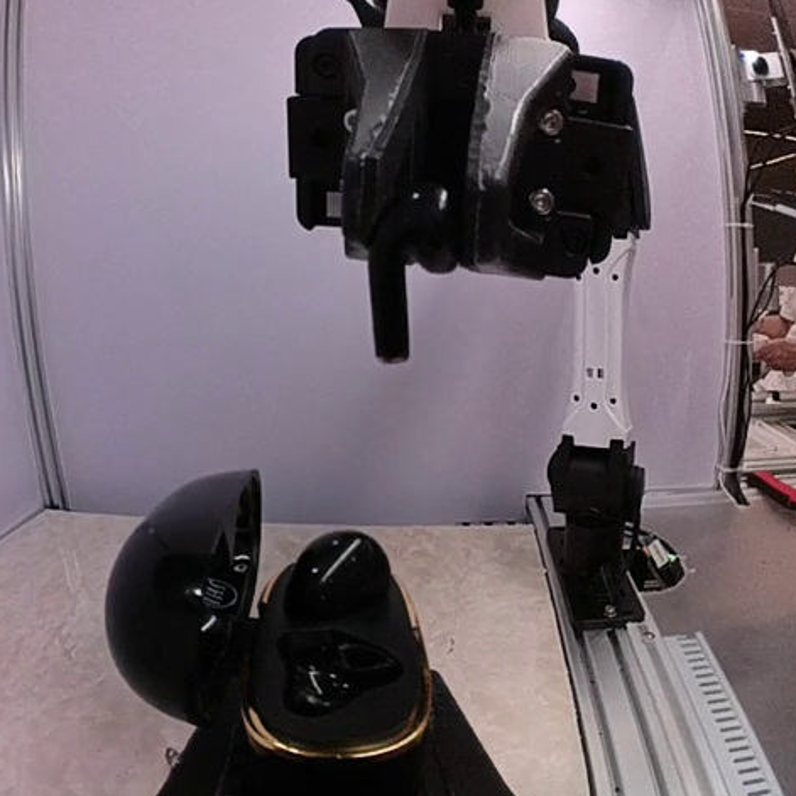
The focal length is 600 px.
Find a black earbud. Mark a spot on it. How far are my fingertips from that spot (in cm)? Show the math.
Where the fingertips would meet: pixel (328, 696), depth ≈ 9.4 cm
Black earbud: pixel (340, 578), depth ≈ 8.7 cm
Ahead = object depth - fingertip depth = 8.7 - 9.4 = -0.7 cm
Right of the fingertips ≈ 0.2 cm
Down from the fingertips ≈ -2.4 cm
Total distance = sqrt(ahead^2 + right^2 + down^2) = sqrt((-0.7)^2 + 0.2^2 + (-2.4)^2) = 2.5 cm
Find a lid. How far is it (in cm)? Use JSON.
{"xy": [181, 578], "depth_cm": 7.4}
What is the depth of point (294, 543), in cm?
71.6
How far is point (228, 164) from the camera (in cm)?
75.3
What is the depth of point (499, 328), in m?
0.73
